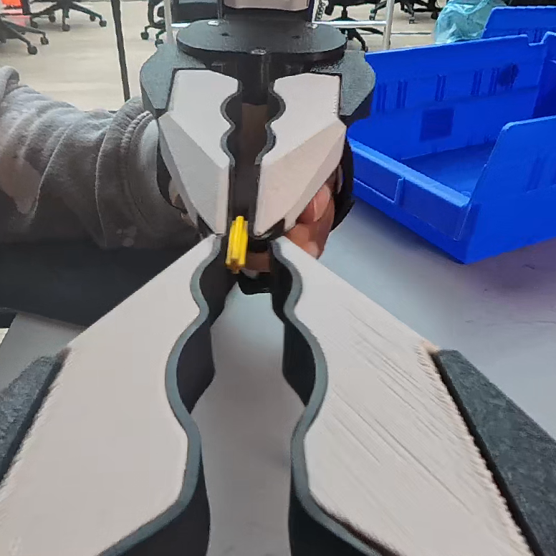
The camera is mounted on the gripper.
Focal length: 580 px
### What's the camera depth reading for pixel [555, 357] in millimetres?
326 mm

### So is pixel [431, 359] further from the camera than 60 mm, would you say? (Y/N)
Y

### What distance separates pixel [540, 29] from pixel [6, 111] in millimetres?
694 mm

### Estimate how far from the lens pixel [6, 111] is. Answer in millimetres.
379 mm

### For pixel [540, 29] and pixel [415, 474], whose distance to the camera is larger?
pixel [540, 29]

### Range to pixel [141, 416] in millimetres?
82 mm

